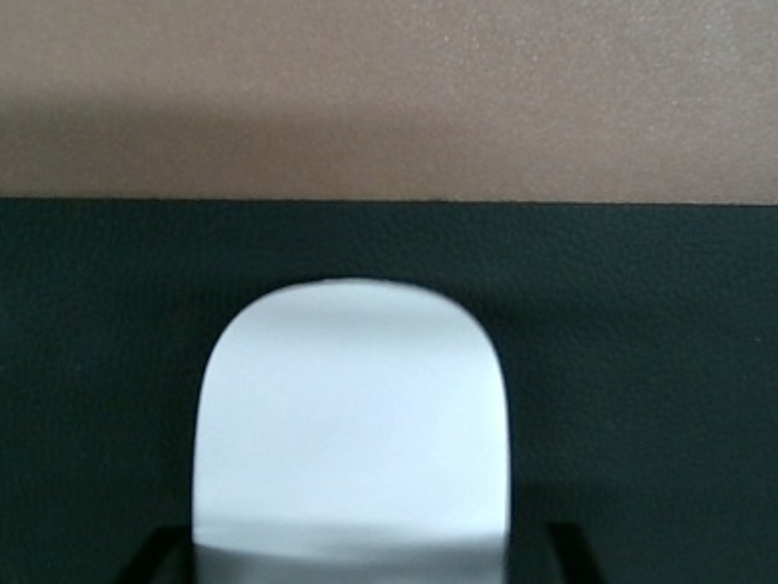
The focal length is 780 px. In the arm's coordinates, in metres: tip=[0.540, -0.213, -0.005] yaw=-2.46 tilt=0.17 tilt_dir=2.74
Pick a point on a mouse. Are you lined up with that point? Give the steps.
Mouse: at (354, 477)
Where the gripper would land: (370, 553)
Error right in the picture ≈ -0.003 m
Error up in the picture ≈ 0.027 m
Picture right, in the arm's axes = (cos(yaw), sin(yaw)) = (cos(-2.46), sin(-2.46)) = (-0.777, -0.630)
Picture up, in the arm's axes = (-sin(yaw), cos(yaw)) = (0.630, -0.777)
Move = error right · picture right + error up · picture up = -0.003 · (-0.777, -0.630) + 0.027 · (0.630, -0.777) = (0.019, -0.019) m
Goal = tip + move = (0.540, -0.213) + (0.019, -0.019) = (0.559, -0.232) m
Distance to move = √(0.019² + (-0.019)²) = 0.027 m
Lined up (within 0.02 m)? 0.027 ≥ 0.02, so no
